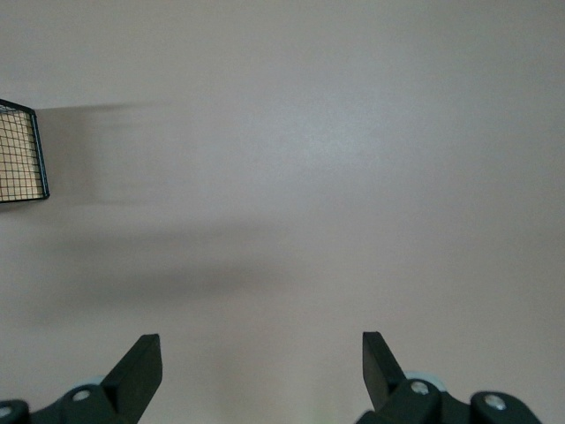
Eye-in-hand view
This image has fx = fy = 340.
1. I'd like the distance from the camera to the surface at (335, 108). No need to be exact. Write numbers in words.
Six hundred three millimetres.
2. how far away is the surface at (540, 80) from the camera in this shot
No need to be exact. Write numbers in words.
Six hundred one millimetres.
3. What is the Euclidean distance between the surface at (535, 402) and the surface at (258, 133)? No need to be exact. Write numbers in words.
Seven hundred fifty-nine millimetres.
4. What's the camera's distance to the surface at (258, 133)? No need to be exact. Write numbers in words.
Six hundred six millimetres.
5. Range to the surface at (133, 238)? No need to be exact. Write numbers in words.
Six hundred twenty-six millimetres.
6. camera to the surface at (480, 45) distance pls
No need to be exact. Write numbers in words.
Five hundred ninety-two millimetres.
7. what depth is the surface at (535, 402) at
No need to be exact. Write numbers in words.
Six hundred seventy-nine millimetres.
